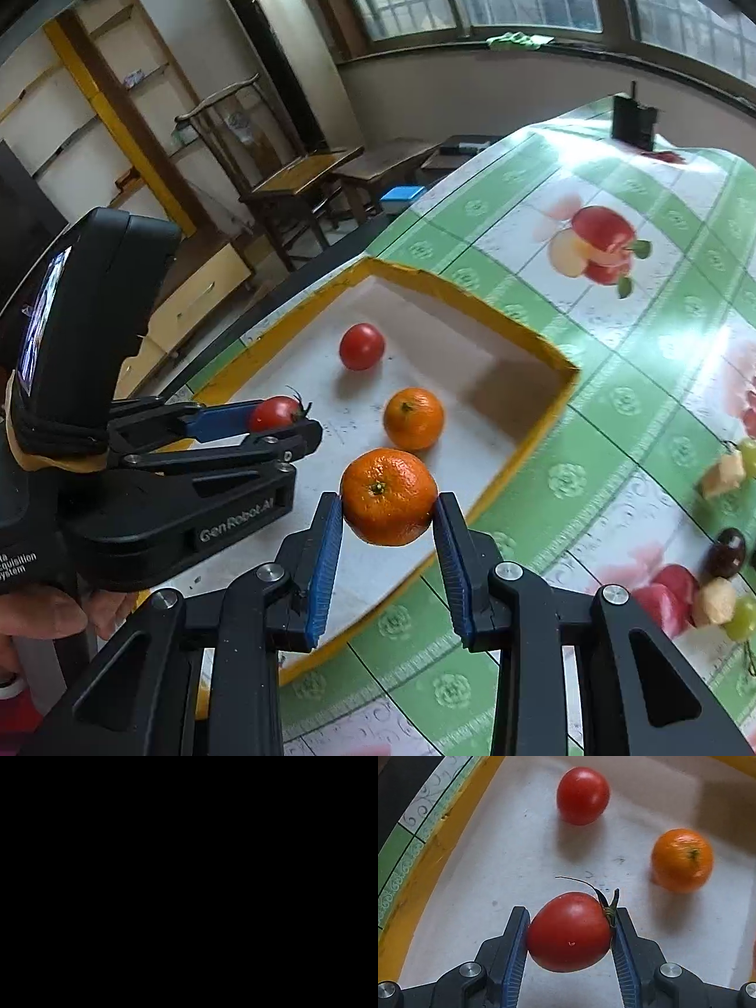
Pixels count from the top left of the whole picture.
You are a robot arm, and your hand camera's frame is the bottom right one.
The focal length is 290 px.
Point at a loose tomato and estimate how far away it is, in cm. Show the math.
Pixel: (582, 794)
Edges: (577, 825), (588, 767)
Apparent size = √((588 - 577)² + (825 - 767)²) = 59 px
True size ≈ 3.3 cm
Depth = focal length · true size / apparent size = 290 · 3.3 / 59 = 16.2 cm
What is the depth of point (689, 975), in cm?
7.5
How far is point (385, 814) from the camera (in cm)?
18.2
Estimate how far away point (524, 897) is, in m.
0.160
